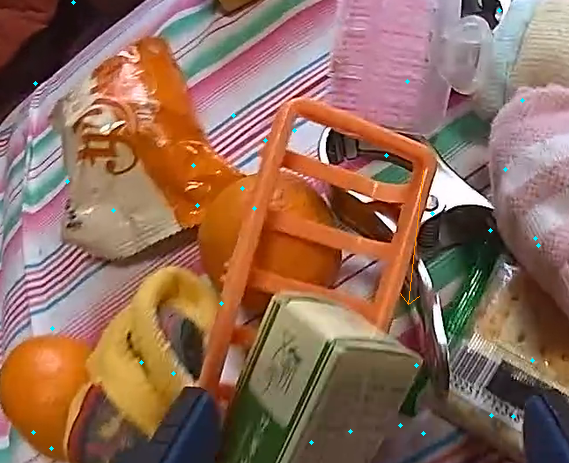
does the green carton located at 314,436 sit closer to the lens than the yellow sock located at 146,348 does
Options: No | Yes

Yes

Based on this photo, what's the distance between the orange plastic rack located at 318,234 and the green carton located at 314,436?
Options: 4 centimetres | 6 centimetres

6 centimetres

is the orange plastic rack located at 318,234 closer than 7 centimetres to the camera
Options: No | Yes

No

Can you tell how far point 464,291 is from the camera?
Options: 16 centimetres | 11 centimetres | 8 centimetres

16 centimetres

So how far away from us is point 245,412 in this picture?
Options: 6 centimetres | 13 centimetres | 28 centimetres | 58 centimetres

13 centimetres

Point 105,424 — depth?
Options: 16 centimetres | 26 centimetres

16 centimetres

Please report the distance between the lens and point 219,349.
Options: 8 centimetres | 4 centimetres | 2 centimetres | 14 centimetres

14 centimetres

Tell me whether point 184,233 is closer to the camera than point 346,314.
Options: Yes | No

No

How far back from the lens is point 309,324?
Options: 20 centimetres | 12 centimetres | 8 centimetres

12 centimetres

